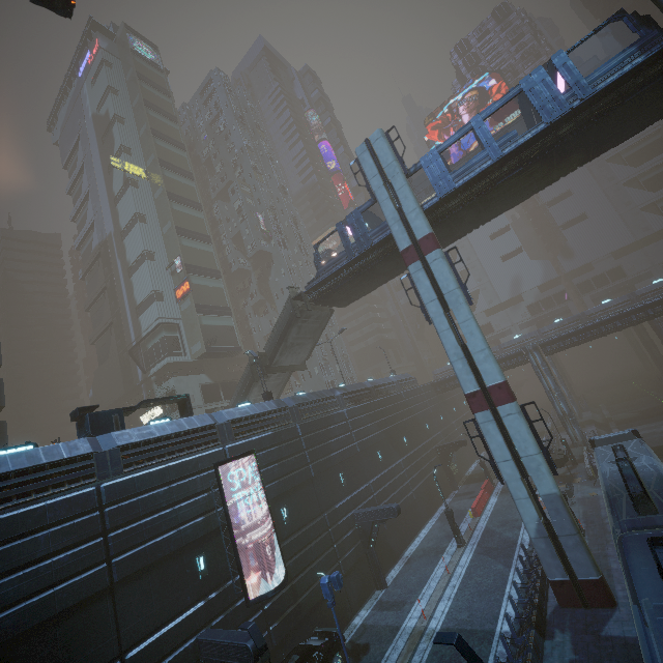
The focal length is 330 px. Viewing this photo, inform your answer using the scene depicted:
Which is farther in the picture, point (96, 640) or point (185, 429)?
point (185, 429)

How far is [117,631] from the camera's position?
1229 cm

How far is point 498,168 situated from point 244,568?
25.0 meters

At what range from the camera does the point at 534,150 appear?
1725 cm

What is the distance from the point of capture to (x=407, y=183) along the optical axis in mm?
20016

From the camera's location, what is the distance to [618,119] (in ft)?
54.4

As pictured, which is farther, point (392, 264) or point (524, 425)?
point (392, 264)

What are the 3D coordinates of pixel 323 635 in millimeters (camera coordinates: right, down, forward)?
(-388, 15191, 16562)

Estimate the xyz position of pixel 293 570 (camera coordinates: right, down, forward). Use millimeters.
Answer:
(-2082, 13146, 18250)

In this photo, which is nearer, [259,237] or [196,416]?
[196,416]

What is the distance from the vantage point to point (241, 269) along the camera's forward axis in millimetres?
60062

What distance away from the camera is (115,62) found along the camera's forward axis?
54375 millimetres

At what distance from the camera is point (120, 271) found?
47.0 metres

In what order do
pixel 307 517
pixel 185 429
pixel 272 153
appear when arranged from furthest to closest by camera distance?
pixel 272 153 → pixel 307 517 → pixel 185 429

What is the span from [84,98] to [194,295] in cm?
4486

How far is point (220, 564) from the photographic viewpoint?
15.7m

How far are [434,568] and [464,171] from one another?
25.5m

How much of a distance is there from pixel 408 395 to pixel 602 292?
55.4 metres

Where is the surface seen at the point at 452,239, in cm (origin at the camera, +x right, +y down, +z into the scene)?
(856, -650, 2350)

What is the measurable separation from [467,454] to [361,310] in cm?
4188

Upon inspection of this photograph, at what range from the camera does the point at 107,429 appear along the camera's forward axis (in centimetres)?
1681

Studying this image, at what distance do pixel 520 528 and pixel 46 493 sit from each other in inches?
1089

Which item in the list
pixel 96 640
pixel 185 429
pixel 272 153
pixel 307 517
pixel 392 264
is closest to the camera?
pixel 96 640
